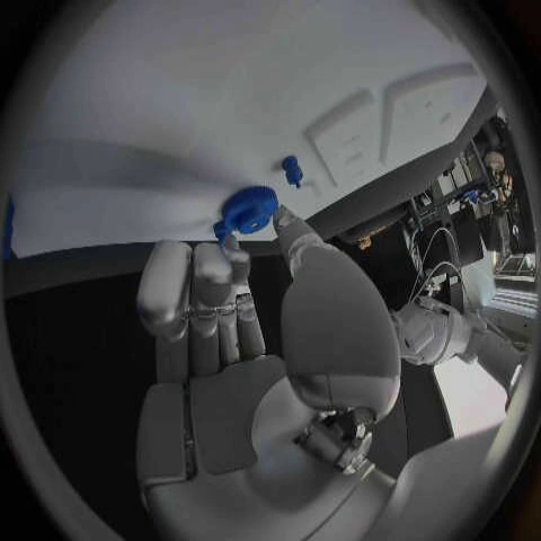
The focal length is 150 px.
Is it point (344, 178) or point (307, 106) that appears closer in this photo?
point (307, 106)

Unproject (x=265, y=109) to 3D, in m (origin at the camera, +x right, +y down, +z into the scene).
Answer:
(0.000, -0.069, 0.064)

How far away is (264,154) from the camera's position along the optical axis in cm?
9.7

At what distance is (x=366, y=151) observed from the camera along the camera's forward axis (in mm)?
109

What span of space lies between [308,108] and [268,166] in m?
0.049

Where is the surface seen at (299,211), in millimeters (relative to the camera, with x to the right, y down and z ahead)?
(50, -71, 219)

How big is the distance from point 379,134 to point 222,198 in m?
0.150

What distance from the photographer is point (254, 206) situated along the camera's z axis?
0.444 ft

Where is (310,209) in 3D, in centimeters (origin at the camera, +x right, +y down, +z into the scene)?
(7.1, -7.7, 22.7)

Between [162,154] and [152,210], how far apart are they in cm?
4.9

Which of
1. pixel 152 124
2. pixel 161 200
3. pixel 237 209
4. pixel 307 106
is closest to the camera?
pixel 152 124

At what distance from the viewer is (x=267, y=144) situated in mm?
89

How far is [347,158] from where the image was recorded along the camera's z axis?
114 mm

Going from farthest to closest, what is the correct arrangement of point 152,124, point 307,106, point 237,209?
point 237,209, point 307,106, point 152,124

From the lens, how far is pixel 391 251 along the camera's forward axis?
195.8 cm

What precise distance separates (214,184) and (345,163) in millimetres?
123

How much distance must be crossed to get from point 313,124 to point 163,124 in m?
0.089

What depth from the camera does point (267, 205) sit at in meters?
0.139

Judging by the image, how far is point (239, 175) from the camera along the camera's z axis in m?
0.108

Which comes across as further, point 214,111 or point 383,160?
point 383,160

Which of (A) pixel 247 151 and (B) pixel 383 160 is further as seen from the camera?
(B) pixel 383 160

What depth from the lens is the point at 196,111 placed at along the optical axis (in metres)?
0.051

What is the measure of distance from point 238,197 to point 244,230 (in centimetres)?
3.4
